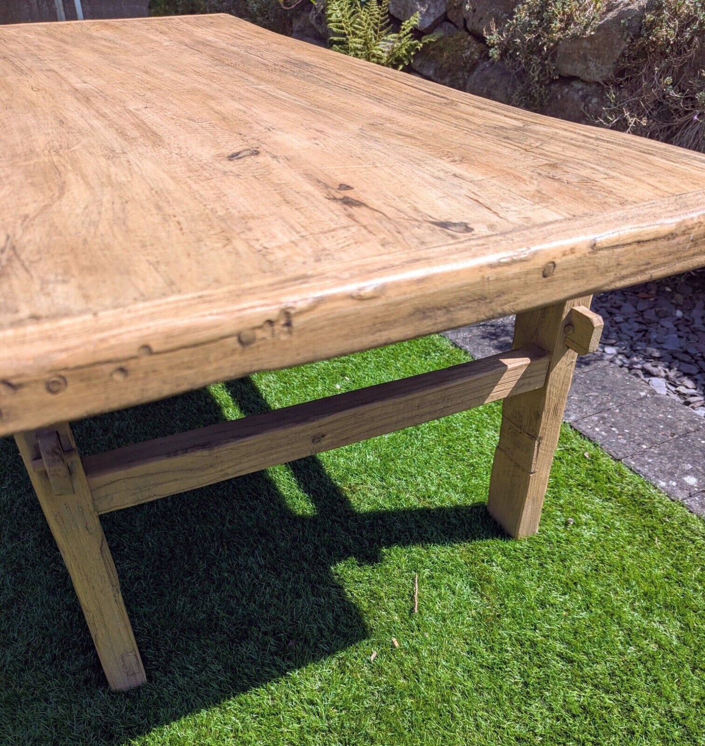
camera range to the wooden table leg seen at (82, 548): 4 feet
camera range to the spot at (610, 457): 6 feet
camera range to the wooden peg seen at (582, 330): 5 feet
